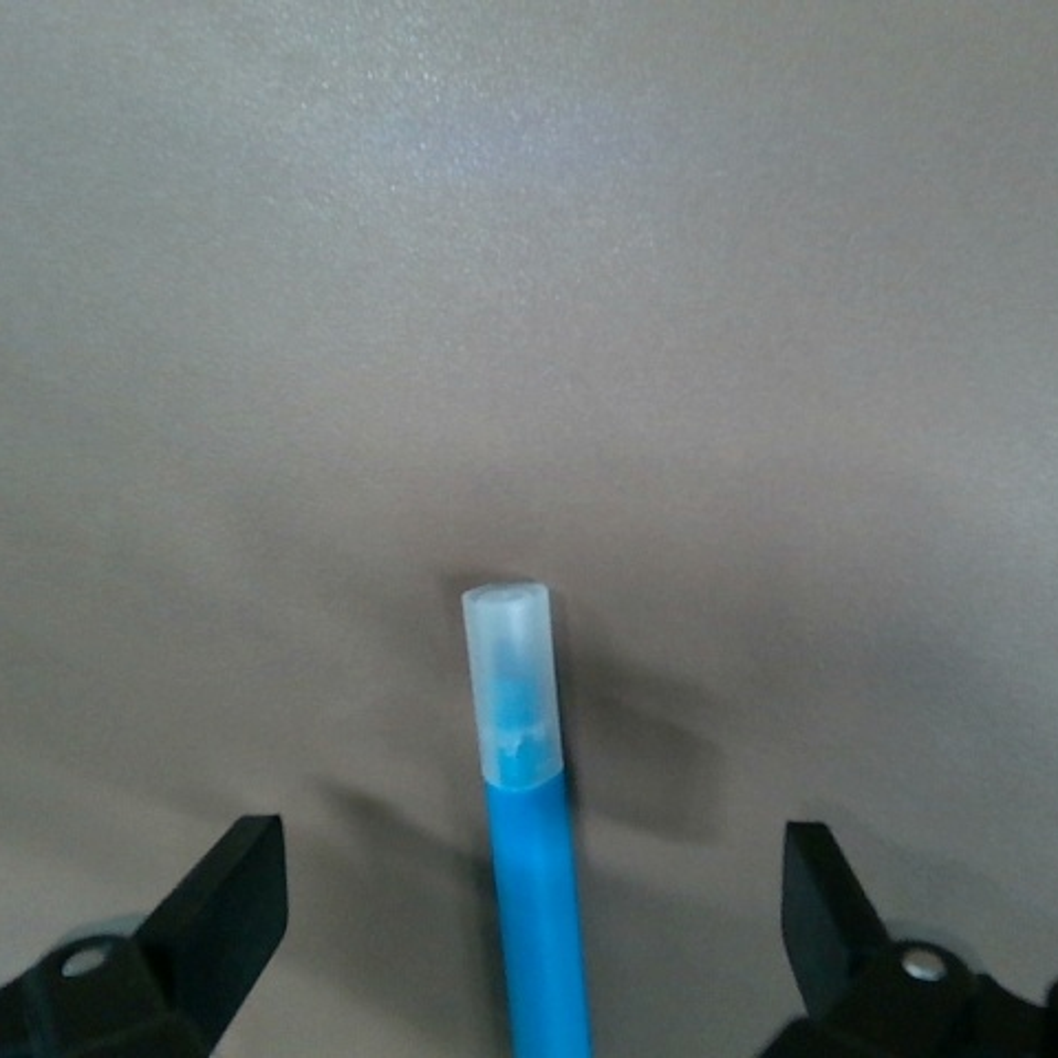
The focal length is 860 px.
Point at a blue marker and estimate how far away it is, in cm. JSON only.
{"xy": [530, 860], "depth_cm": 16.1}
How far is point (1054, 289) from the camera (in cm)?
14.8
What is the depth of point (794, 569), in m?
0.159
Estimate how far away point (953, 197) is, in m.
0.146
